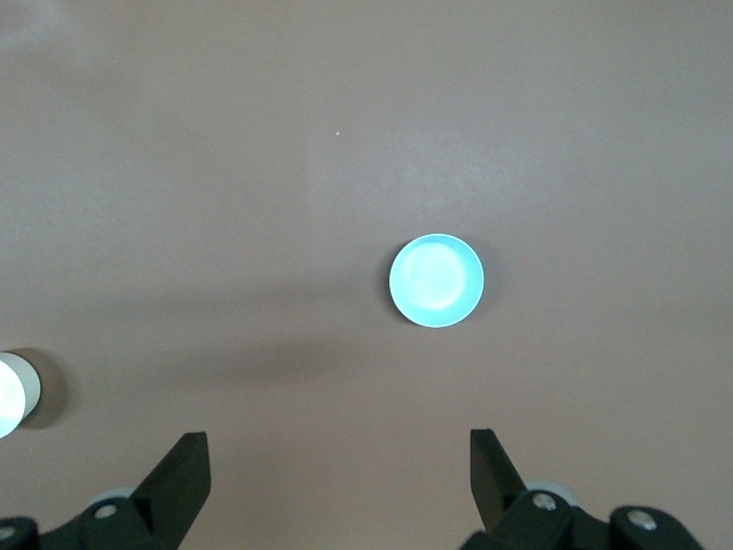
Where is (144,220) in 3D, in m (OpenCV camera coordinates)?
(-0.303, -0.076, 0.596)

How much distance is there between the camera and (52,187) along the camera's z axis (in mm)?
589

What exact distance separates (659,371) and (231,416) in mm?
610

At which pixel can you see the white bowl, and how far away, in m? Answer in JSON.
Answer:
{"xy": [12, 393], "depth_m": 0.554}

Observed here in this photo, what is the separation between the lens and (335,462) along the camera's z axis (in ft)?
2.10

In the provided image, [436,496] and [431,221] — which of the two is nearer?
[431,221]

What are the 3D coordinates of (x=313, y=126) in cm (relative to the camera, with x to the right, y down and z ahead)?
(-7.4, -19.7, 58.1)

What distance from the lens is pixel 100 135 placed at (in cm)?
58.1

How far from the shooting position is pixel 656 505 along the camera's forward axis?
649 mm

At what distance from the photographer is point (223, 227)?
0.60 meters

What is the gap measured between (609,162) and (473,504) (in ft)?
1.70

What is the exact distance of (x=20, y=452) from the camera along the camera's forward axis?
636 mm

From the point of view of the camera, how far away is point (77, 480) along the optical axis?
642 millimetres

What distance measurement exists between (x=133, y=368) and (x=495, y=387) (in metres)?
0.51

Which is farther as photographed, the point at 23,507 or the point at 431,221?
the point at 23,507

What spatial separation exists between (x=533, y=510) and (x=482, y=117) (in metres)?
0.56

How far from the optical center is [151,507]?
114 millimetres
